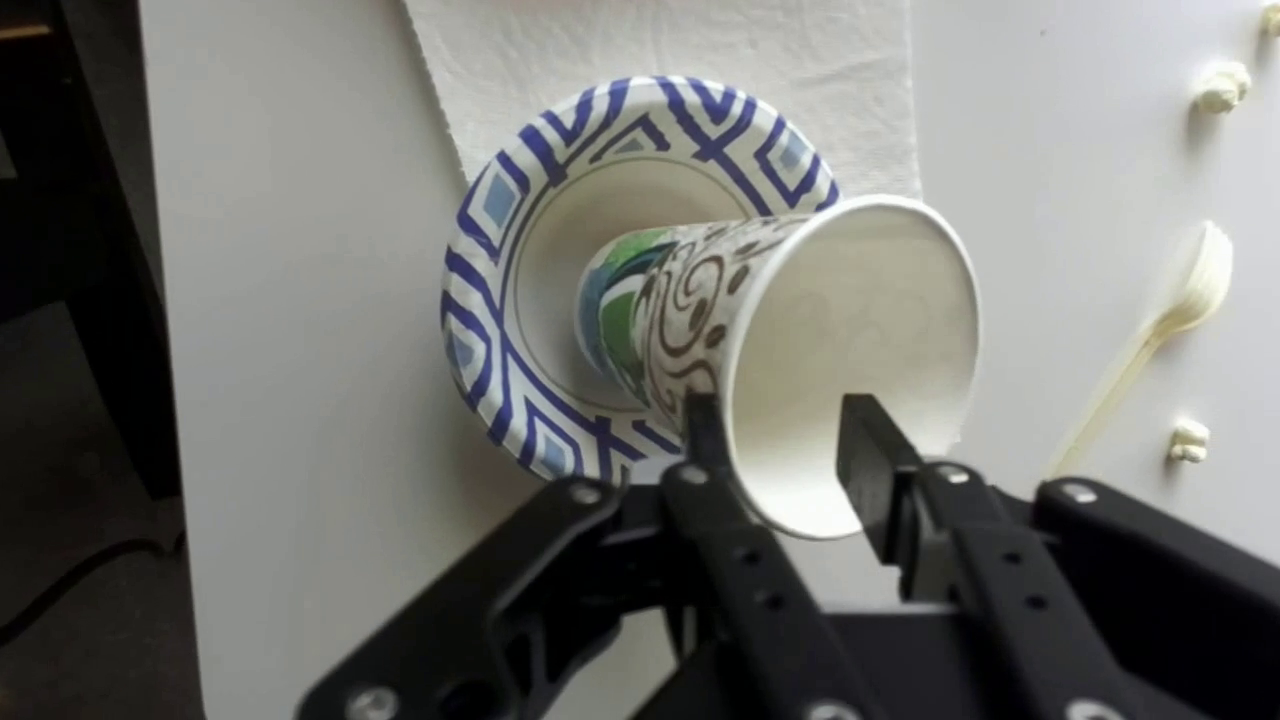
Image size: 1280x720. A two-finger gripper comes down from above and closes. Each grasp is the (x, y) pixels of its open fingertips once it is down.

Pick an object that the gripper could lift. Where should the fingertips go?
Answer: [[1175, 249], [1201, 332]]

